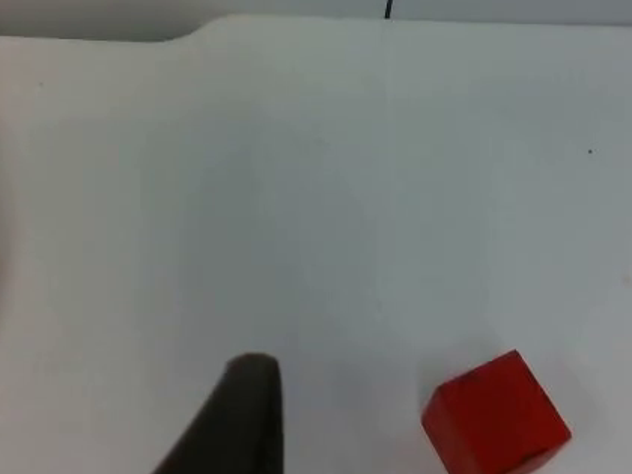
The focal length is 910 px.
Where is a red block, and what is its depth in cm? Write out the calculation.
Location: (495, 425)
Edges: (439, 454), (545, 394)
Apparent span = sqrt((545 - 439)**2 + (454 - 394)**2) = 122 px
True span ~ 6.5 cm
Depth = focal length * true span / apparent span = 910 * 6.5 / 122 = 48.5 cm
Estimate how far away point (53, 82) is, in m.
0.61
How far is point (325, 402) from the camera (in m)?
0.50
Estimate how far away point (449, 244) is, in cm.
56.6
